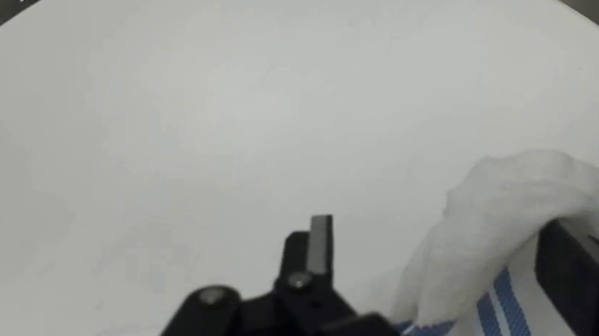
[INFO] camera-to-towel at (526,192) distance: 16.5 centimetres
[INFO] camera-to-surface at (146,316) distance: 35.8 centimetres
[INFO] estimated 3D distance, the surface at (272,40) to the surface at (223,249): 16.9 centimetres
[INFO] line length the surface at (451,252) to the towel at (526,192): 3.1 centimetres
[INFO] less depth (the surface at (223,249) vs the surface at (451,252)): the surface at (451,252)
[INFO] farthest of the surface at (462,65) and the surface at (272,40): the surface at (272,40)
